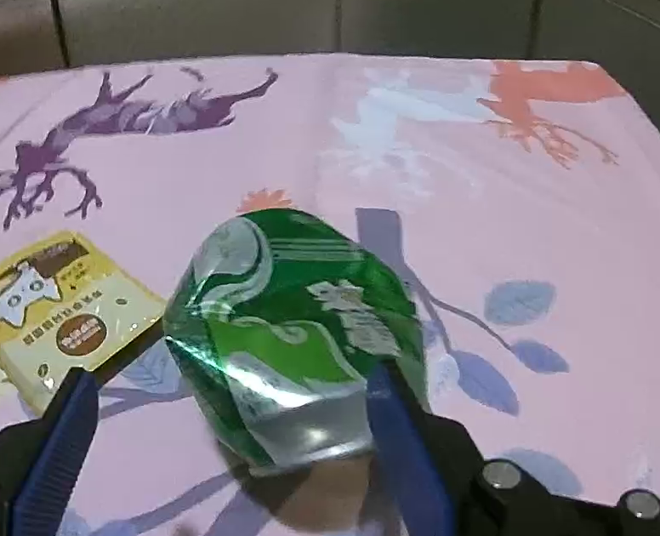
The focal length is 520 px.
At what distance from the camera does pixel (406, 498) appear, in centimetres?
9.5 cm
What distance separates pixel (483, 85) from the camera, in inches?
16.5 in
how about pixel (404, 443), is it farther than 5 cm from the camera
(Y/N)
Y
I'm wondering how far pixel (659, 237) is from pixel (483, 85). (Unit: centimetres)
20.7 cm
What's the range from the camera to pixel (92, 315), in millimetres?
213 mm
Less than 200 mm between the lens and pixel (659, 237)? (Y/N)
N
